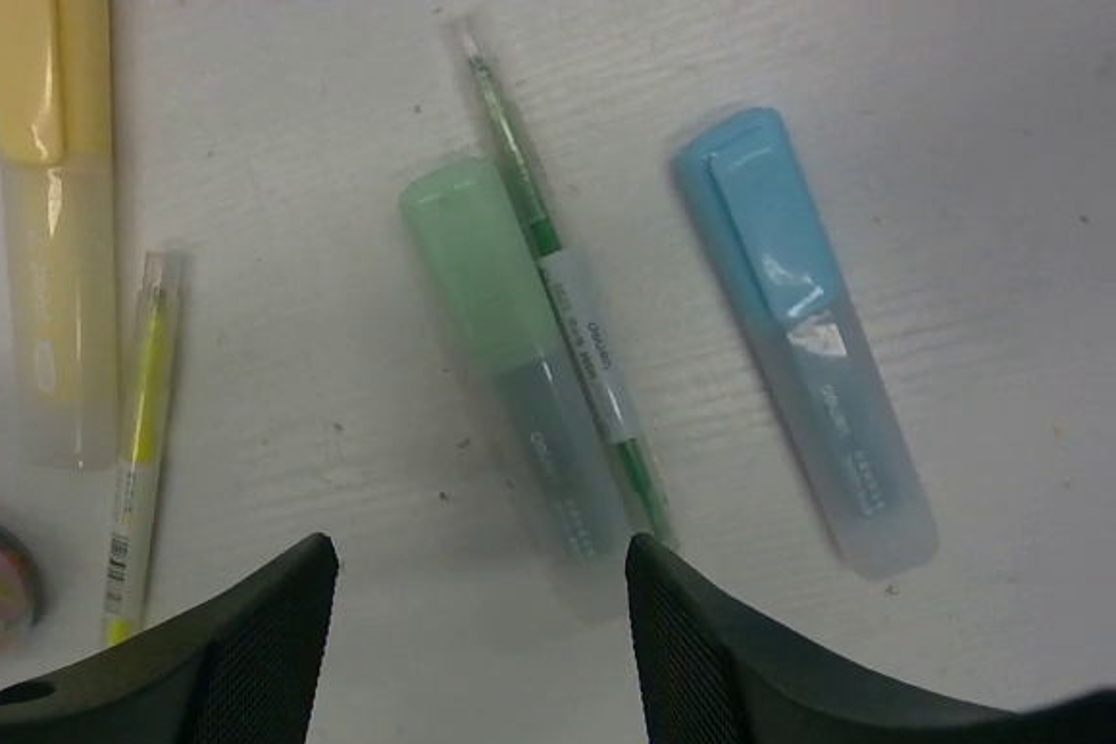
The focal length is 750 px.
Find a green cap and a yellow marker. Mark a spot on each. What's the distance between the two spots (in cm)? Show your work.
Green cap: pixel (458, 216), depth ≈ 17.3 cm
Yellow marker: pixel (49, 47), depth ≈ 15.4 cm
Offset in the image plane ≈ 8.9 cm
Depth offset = 17.3 - 15.4 = 1.9 cm
Distance = √(offset in the image plane² + depth offset²) = √(8.9² + 1.9²) = 9.1 cm
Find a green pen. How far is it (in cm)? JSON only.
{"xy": [562, 264], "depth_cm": 17.5}
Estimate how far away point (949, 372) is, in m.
0.18
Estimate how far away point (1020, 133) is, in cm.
16.5
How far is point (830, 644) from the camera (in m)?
0.21
